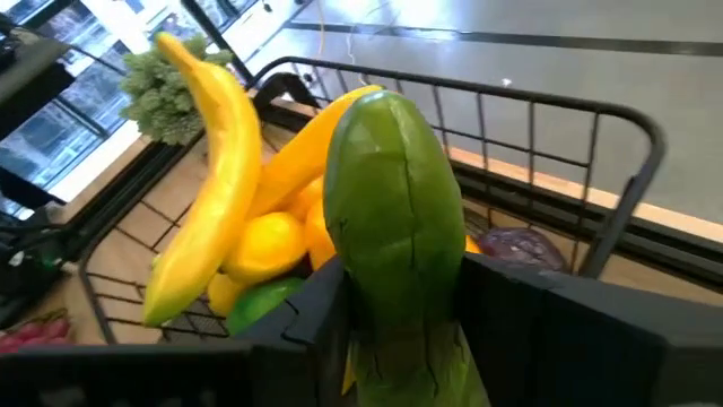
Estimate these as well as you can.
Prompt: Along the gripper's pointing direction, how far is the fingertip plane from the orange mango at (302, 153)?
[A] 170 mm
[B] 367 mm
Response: A

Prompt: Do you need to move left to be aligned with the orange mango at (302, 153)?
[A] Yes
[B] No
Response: A

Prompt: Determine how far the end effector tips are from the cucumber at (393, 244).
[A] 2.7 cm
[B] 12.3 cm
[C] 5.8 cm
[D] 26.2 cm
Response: A

